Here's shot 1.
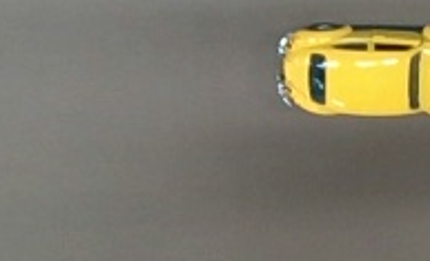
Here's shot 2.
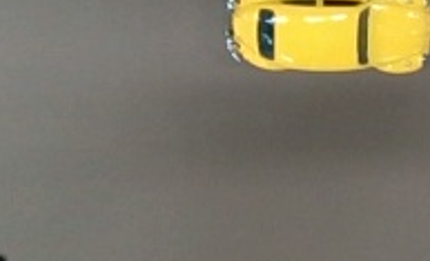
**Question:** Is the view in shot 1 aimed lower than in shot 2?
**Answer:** no

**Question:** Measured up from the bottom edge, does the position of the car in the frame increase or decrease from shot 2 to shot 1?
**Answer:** decrease

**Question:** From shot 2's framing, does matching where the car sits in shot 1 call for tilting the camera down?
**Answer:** no

